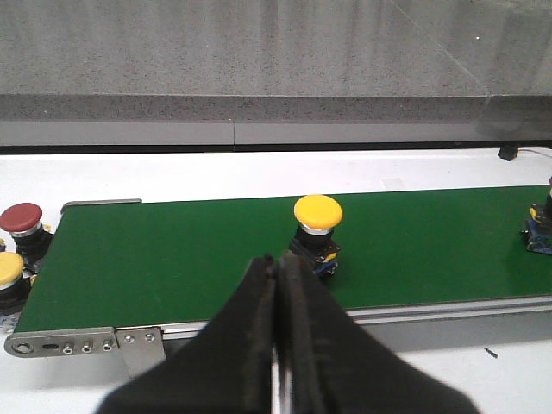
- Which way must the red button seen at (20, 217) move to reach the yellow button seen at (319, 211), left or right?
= right
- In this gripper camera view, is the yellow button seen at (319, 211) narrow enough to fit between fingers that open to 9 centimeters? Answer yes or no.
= yes
